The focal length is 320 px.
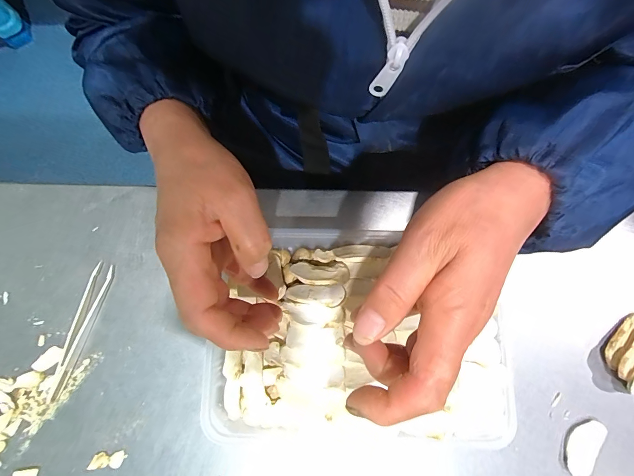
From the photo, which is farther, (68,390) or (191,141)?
(68,390)

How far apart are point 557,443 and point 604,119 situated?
0.249 m

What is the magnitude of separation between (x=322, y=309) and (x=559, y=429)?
8.66 inches

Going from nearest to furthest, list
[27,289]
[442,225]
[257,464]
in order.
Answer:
[442,225], [257,464], [27,289]

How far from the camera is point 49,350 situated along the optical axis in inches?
10.37

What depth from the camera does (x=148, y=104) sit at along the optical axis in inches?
8.44

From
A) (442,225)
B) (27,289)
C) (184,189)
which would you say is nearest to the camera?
(442,225)

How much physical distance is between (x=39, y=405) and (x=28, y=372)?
0.028 meters

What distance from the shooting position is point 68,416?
25.8 cm

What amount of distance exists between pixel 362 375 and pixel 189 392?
141mm

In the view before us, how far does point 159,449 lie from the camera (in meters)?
0.253

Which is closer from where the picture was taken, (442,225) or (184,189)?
(442,225)

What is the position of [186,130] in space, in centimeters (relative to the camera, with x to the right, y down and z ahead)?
(-8.0, -6.6, 19.6)

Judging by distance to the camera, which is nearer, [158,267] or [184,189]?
[184,189]

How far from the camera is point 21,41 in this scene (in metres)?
1.077

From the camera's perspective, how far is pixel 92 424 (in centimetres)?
25.7

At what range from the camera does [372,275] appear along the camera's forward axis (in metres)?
0.253

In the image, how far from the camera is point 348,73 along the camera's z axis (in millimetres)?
189

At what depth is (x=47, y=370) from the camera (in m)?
0.261

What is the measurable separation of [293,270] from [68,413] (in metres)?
0.215

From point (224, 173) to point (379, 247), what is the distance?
0.140 meters

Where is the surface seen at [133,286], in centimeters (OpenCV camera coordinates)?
(-15.9, 4.2, 27.8)

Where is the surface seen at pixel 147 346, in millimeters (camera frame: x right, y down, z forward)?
(-143, 91, 269)
